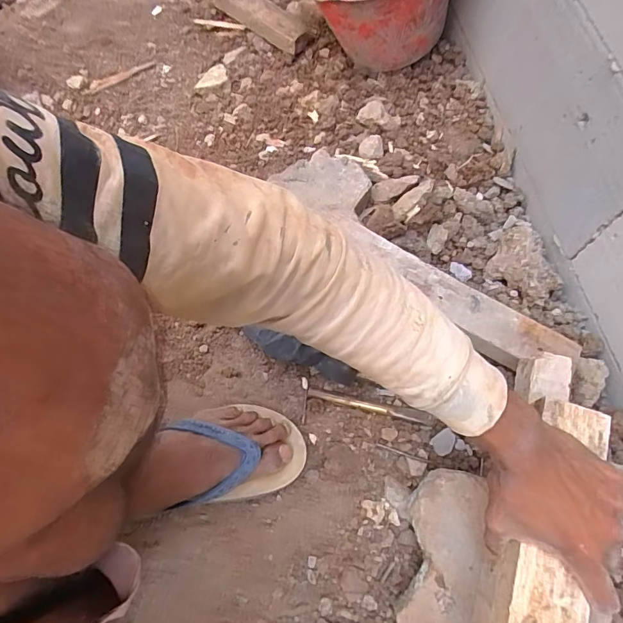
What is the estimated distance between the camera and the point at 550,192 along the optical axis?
604 mm

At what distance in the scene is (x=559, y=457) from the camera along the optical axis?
344 mm

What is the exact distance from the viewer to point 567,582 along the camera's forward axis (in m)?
0.345

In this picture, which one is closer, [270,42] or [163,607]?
[163,607]

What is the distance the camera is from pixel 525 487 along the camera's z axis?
1.127ft

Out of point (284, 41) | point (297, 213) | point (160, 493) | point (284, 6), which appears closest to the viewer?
point (297, 213)

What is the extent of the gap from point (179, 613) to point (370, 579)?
0.205 meters

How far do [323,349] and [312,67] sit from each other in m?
0.718

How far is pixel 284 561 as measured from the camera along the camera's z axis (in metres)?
0.497

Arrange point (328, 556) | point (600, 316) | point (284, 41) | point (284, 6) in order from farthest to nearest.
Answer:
point (284, 6), point (284, 41), point (600, 316), point (328, 556)

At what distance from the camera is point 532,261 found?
0.608 metres

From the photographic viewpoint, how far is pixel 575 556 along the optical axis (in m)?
0.329

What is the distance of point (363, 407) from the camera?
57.0 cm

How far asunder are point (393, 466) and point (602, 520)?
23.7 cm

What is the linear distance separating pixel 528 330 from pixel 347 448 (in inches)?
10.38

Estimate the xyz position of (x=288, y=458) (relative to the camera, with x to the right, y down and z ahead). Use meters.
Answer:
(-0.027, 0.172, 0.512)

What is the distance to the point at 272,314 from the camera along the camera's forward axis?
12.73 inches

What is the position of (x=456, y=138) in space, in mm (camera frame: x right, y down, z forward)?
(236, -283, 716)

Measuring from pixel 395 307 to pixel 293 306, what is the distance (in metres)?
0.073

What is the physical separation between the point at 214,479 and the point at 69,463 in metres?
0.399

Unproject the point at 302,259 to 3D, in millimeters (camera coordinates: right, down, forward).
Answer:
(-6, -34, 292)

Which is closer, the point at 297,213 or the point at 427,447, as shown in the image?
the point at 297,213
